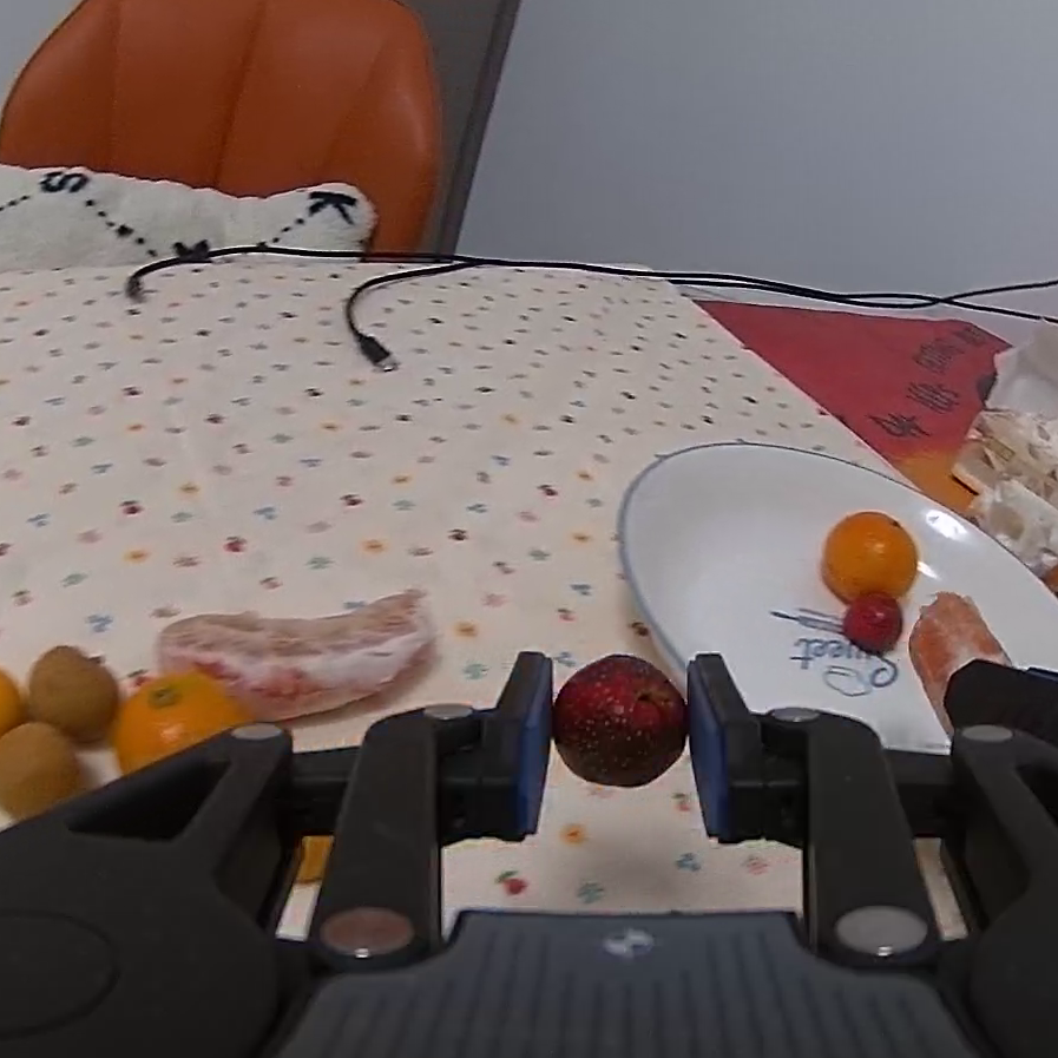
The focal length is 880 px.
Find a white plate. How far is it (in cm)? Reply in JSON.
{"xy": [717, 553], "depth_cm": 35.6}
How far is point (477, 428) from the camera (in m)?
0.40
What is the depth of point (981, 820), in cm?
8.2
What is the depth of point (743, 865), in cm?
24.0
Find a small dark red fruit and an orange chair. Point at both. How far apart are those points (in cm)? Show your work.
Small dark red fruit: pixel (619, 718), depth ~ 13.7 cm
Orange chair: pixel (222, 105), depth ~ 79.4 cm
Difference in the image plane ~ 59.7 cm
Depth difference = 79.4 - 13.7 = 65.7 cm
Total distance = sqrt(difference in the image plane**2 + depth difference**2) = sqrt(59.7**2 + 65.7**2) = 88.8 cm
